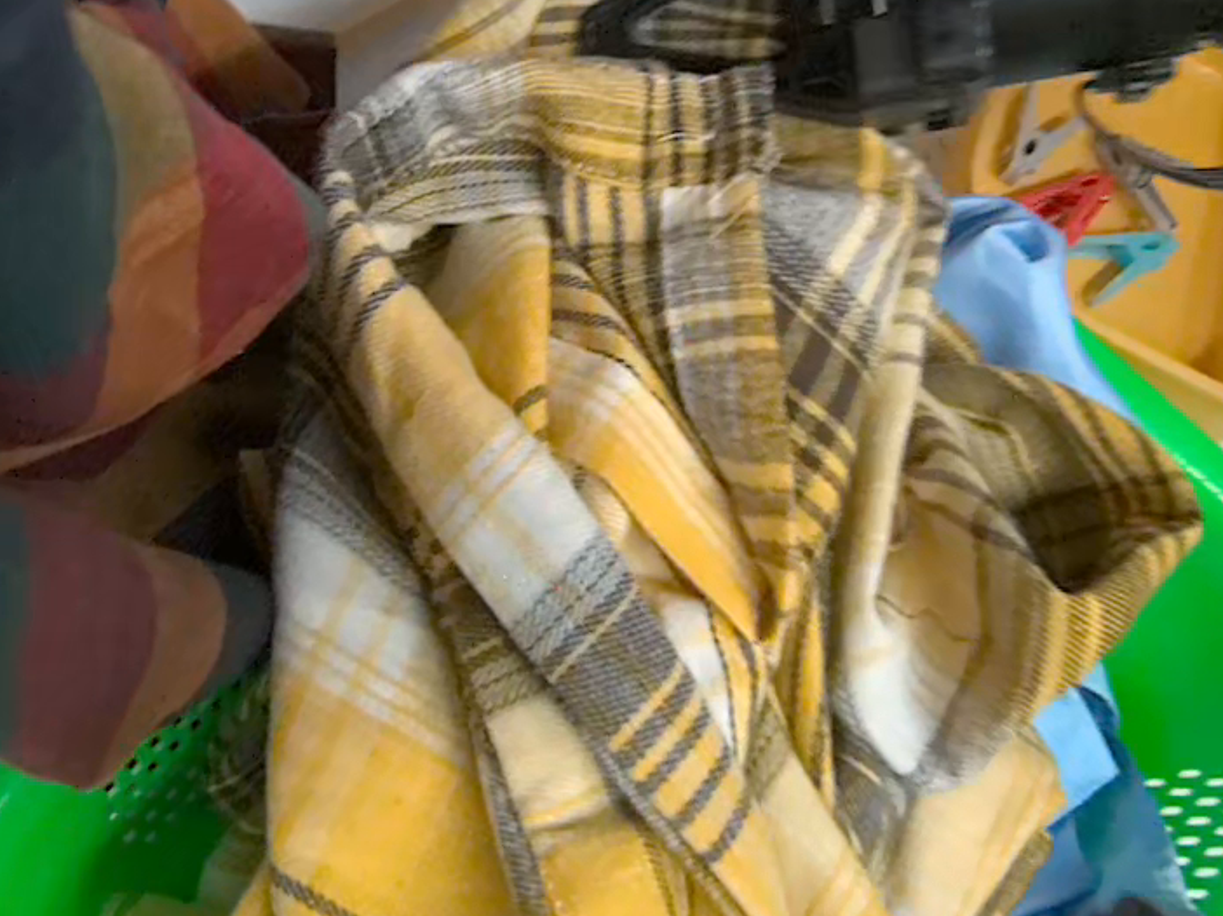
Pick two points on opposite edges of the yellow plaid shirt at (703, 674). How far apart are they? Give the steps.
True size ≈ 19.9 cm
Edge pixels: (276, 555), (1056, 774)
Size in the image = √((1056 − 276)² + (774 − 555)²) = 810 px
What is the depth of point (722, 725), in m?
0.249
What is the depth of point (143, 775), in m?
0.303
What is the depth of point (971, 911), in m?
0.286
